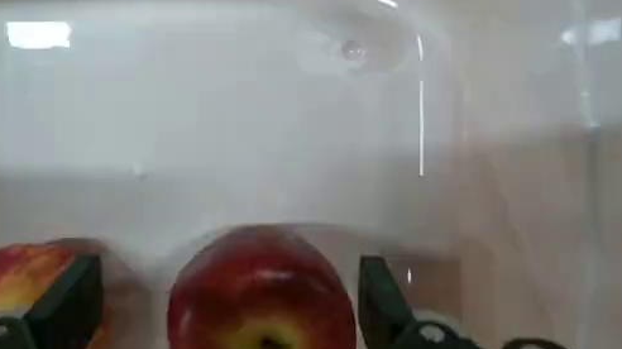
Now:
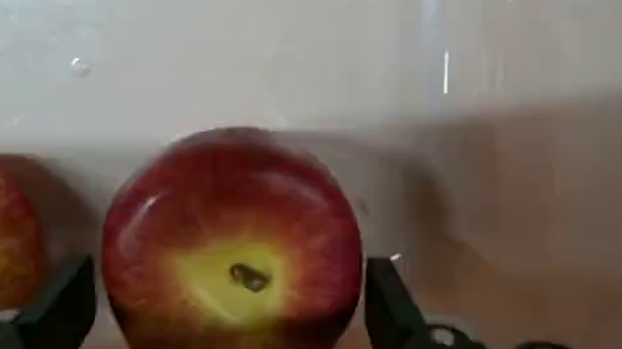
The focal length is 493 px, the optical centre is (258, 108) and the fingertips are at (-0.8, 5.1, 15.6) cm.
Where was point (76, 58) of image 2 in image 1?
[137, 168]
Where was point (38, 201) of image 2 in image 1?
[104, 276]
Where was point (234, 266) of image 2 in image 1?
[264, 342]
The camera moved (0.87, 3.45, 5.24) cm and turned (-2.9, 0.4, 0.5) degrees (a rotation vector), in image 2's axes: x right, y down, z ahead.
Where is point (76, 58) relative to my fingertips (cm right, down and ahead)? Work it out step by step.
In image 1: (137, 168)
Lens distortion: small
With the camera's turn undone = (137, 168) rotated by (2.9, -0.4, -0.5) degrees = (134, 144)
Shift in y = 144 - 58 = 86 px
Pixels from centre = 144 - 108 = 36 px
Depth = (focal length * move down - pixels from centre * move ahead) / shift = (493 * 3.45 - 36 * 5.24) / 86 = (1700.85 - 188.64) / 86 = 1512.21 / 86 = 17.6 cm
Right of the camera = (x - centre x) * depth / focal length = (76 - 258) * 17.6 / 493 = -6.5 cm
Down from the camera = (y - centre y) * depth / focal length = (58 - 108) * 17.6 / 493 = -1.8 cm
From the fingertips = (right, down, depth) - fingertips = (-6.5, -1.8, 17.6) - (-0.8, 5.1, 15.6) = (-5.7, -6.9, 2.0) cm
Would closing now pinch that exact spot? no
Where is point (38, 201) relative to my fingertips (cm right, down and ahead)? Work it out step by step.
In image 1: (104, 276)
Lens distortion: small
With the camera's turn undone = (104, 276) rotated by (2.9, -0.4, -0.5) degrees = (104, 250)
Shift in x = 104 - 38 = 66 px
Pixels from centre = 104 - 258 = -154 px
Depth = (focal length * move right - pixels from centre * move ahead) / shift = (493 * 0.87 - (-154) * 5.24) / 66 = (428.91 - (-806.96)) / 66 = 1235.87 / 66 = 18.7 cm
Right of the camera = (x - centre x) * depth / focal length = (38 - 258) * 18.7 / 493 = -8.3 cm
Down from the camera = (y - centre y) * depth / focal length = (201 - 108) * 18.7 / 493 = 3.5 cm
From the fingertips = (right, down, depth) - fingertips = (-8.3, 3.5, 18.7) - (-0.8, 5.1, 15.6) = (-7.5, -1.6, 3.1) cm
Would closing now pinch that exact spot? no
